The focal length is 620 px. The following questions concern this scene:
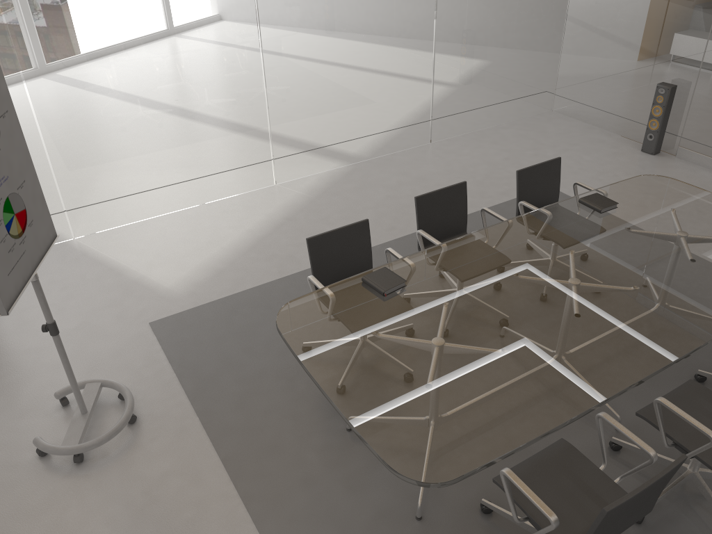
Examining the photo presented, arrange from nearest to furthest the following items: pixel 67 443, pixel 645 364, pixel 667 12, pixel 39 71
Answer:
pixel 645 364
pixel 67 443
pixel 39 71
pixel 667 12

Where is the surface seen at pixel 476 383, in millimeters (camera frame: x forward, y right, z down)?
(2633, 515, 497)

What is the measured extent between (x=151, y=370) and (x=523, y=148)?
457 cm

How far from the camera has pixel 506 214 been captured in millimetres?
5382

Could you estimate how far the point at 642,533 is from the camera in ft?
9.23

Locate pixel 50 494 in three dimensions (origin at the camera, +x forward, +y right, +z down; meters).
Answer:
(3.08, -1.52, 1.14)

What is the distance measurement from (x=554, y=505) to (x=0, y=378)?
10.8 ft

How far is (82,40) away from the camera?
4.57 metres

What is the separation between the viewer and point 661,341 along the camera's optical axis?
283 centimetres

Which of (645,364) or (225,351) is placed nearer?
(645,364)

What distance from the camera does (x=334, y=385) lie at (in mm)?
2645

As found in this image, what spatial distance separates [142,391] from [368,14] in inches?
155

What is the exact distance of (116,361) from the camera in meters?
3.90

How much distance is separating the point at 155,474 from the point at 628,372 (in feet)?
7.68

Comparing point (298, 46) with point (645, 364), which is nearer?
point (645, 364)

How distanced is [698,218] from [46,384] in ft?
13.5

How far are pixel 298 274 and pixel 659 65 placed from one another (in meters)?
4.34

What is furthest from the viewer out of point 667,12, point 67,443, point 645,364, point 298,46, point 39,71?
point 667,12

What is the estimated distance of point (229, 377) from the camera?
3749 mm

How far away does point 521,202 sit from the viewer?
13.8 feet

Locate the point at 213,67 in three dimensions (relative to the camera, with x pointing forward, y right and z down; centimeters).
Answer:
(518, -119, -167)

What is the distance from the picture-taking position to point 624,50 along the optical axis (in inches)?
255

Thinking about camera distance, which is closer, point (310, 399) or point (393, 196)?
point (310, 399)
